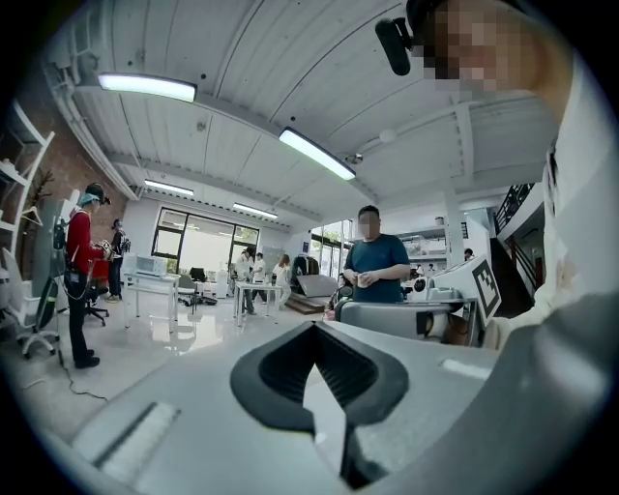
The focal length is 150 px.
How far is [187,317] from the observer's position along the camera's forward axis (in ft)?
6.725

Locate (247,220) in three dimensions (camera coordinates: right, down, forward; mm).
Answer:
(-2342, -972, 4904)

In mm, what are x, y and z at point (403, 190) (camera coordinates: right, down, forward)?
(1885, -1184, 2612)

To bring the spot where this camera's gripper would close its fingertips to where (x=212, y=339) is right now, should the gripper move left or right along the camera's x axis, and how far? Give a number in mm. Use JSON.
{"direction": "left", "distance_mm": 1444}

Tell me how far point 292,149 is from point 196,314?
3504mm

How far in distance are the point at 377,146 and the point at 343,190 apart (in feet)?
4.322

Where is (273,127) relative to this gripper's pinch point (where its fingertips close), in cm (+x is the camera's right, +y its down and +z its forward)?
(-50.3, -158.0, 137.9)

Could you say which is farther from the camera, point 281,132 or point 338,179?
point 338,179

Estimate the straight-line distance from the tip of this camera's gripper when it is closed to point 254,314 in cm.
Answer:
358.5

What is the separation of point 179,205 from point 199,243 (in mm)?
1421

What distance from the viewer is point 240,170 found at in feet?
8.224

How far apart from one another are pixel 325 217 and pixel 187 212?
4.575 metres

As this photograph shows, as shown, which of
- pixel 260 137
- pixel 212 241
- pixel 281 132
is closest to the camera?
pixel 281 132

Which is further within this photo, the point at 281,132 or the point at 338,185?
the point at 338,185

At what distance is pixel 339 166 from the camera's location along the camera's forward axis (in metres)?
1.802

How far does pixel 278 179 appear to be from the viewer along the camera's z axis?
2.791m

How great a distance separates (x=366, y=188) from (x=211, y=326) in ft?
12.905

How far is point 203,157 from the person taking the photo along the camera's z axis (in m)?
2.022

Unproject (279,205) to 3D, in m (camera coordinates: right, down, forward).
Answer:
(-0.880, -1.120, 3.680)

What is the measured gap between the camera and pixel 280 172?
257.1cm

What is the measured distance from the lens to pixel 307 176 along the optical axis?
2.641 metres

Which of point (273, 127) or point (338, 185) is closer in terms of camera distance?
point (273, 127)

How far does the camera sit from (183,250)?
12.429ft

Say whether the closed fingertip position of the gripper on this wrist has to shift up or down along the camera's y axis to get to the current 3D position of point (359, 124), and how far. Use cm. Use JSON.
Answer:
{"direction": "up", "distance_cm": 157.6}

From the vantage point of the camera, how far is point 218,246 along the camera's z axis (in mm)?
4532

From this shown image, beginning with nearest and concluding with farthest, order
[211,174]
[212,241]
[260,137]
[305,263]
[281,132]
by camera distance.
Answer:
1. [281,132]
2. [260,137]
3. [211,174]
4. [212,241]
5. [305,263]

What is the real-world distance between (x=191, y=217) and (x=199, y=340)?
13.796 feet
